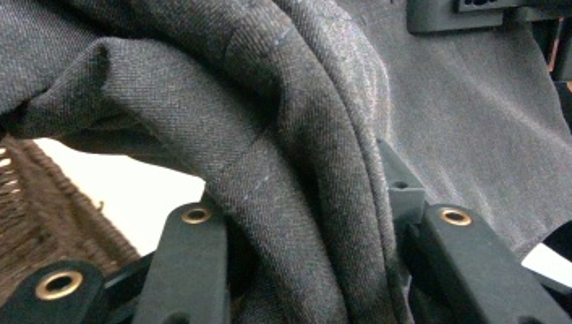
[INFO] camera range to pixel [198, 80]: 3 in
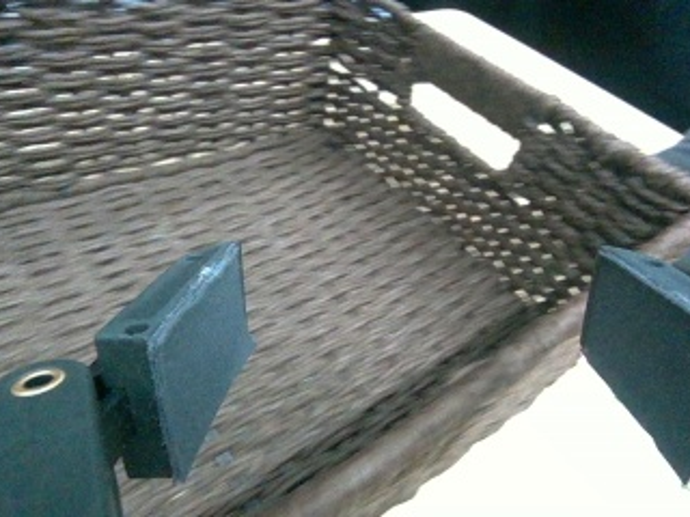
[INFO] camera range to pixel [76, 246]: 11 in
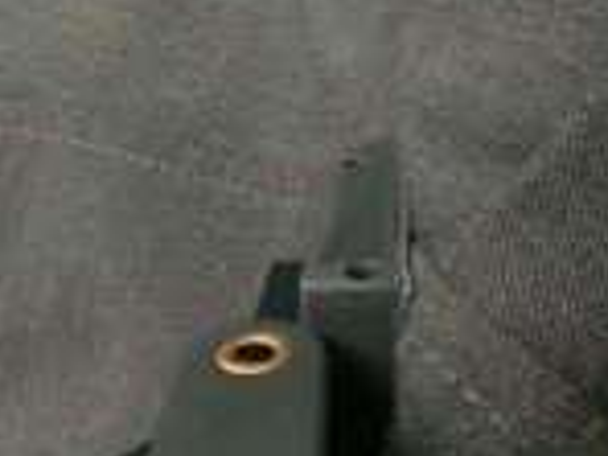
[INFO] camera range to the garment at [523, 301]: 3 in
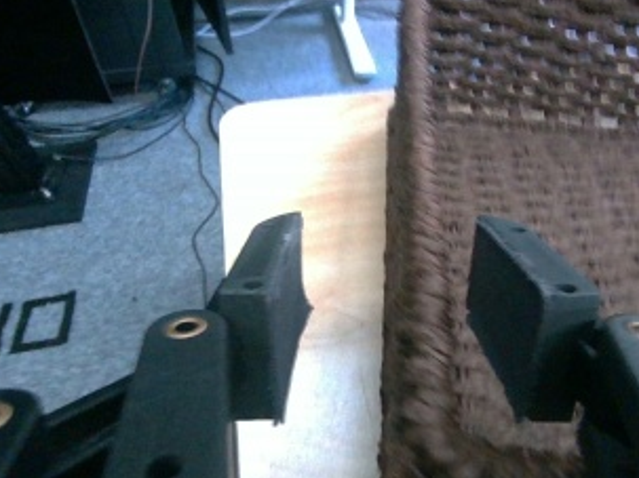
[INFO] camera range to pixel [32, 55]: 45 in
